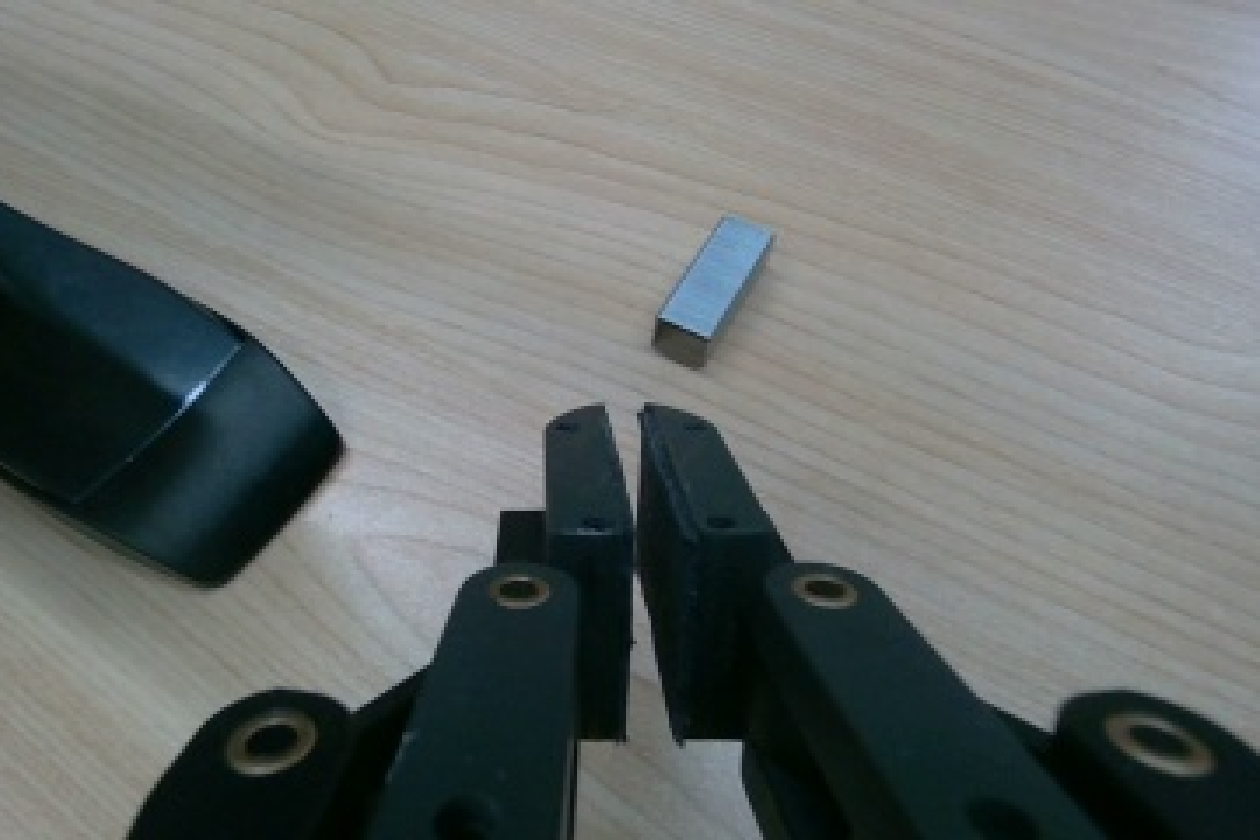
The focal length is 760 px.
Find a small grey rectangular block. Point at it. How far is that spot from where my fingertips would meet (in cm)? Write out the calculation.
Where the fingertips would meet: at (618, 463), depth ~ 11.2 cm
Small grey rectangular block: at (726, 264), depth ~ 16.5 cm
Ahead = object depth - fingertip depth = 16.5 - 11.2 = 5.3 cm
Right of the fingertips ~ 2.8 cm
Down from the fingertips ~ -4.0 cm
Straight-line distance = sqrt(ahead**2 + right**2 + down**2) = sqrt(5.3**2 + 2.8**2 + (-4.0)**2) = 7.2 cm
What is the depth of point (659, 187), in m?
0.193
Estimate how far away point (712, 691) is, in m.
0.075
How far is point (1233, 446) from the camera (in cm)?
15.0
